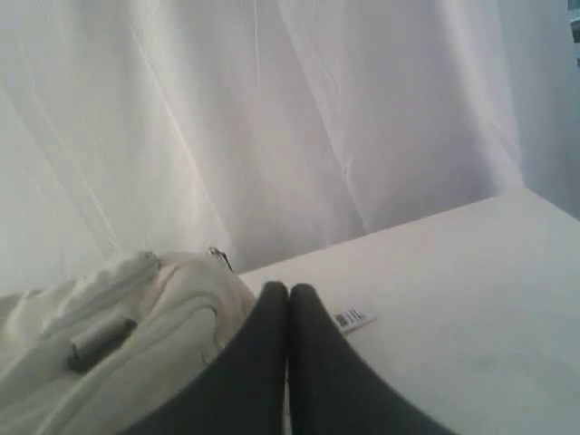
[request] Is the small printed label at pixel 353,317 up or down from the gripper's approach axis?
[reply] down
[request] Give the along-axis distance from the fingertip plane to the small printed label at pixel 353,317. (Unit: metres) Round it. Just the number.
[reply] 0.35
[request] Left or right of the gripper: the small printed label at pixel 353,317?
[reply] right
